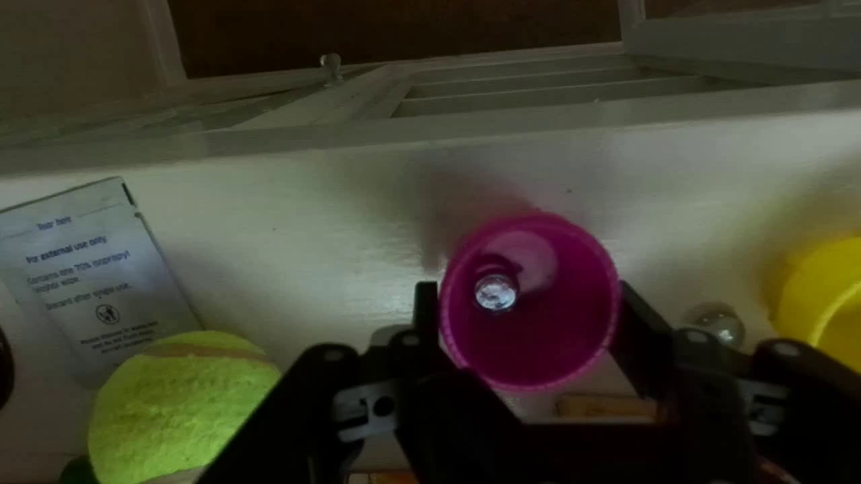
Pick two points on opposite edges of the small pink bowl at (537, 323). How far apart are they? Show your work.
True span: about 5.4 cm
Edges: (454, 255), (605, 350)
Span in pixels = sqrt((605 - 454)^2 + (350 - 255)^2) = 178 px
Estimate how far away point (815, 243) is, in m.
0.176
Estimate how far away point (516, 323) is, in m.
0.173
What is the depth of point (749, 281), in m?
0.183
